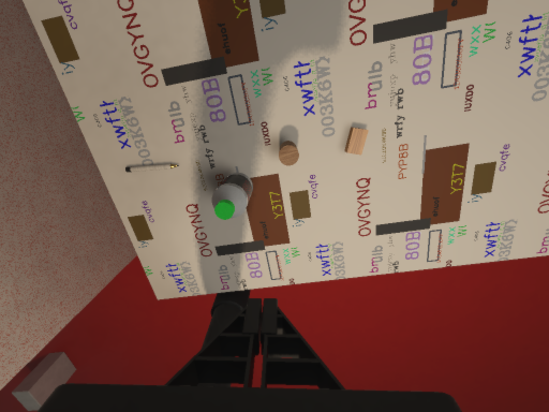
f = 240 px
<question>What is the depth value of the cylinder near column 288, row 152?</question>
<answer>Estimated at 15.7in.</answer>
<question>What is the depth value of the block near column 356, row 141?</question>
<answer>Estimated at 17.0in.</answer>
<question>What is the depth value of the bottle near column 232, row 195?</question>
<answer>Estimated at 15.3in.</answer>
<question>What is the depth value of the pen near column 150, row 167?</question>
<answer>Estimated at 18.6in.</answer>
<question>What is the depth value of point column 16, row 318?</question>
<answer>Estimated at 19.8in.</answer>
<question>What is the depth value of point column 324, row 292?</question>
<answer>Estimated at 53.6in.</answer>
